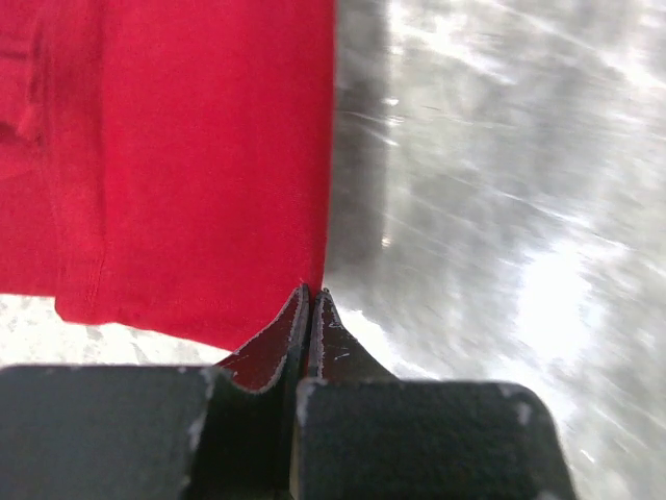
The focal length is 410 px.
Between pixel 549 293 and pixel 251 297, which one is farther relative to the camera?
pixel 251 297

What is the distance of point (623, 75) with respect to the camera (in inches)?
7.35

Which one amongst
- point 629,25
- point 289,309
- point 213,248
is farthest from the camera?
point 213,248

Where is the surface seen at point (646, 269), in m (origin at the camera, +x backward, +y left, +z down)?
(-0.191, -0.150, 0.008)

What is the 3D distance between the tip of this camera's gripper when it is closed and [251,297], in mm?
99

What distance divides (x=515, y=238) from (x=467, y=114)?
0.220 ft

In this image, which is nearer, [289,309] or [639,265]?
[289,309]

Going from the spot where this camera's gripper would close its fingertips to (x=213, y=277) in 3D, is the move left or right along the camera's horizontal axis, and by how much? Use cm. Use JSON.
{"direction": "left", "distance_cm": 6.5}

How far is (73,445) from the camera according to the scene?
30 mm

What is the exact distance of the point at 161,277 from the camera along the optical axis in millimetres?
254

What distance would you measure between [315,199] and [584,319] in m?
0.149

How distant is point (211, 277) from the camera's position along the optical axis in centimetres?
24.6

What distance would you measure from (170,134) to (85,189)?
71 mm

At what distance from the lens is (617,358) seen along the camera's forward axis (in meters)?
0.197

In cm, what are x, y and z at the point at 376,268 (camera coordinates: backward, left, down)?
(-22.3, -2.4, 0.8)

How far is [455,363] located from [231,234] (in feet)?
0.473

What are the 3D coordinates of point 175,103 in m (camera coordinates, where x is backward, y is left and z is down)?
(-0.235, 0.091, -0.086)

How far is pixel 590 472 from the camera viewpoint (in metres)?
0.205

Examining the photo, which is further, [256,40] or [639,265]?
[256,40]

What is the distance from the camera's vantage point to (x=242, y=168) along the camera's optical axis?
0.231 m

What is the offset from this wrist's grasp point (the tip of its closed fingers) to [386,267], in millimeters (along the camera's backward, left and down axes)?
(-72, -36, -10)

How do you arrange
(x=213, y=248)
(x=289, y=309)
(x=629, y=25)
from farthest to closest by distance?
1. (x=213, y=248)
2. (x=629, y=25)
3. (x=289, y=309)

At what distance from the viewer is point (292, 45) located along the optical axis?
0.696 feet

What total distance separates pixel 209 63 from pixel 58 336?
21.2cm

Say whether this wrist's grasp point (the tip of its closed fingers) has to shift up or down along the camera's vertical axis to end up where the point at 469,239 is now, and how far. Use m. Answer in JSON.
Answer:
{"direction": "up", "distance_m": 0.025}

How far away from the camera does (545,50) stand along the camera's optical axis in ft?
0.636

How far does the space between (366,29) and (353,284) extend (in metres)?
0.136
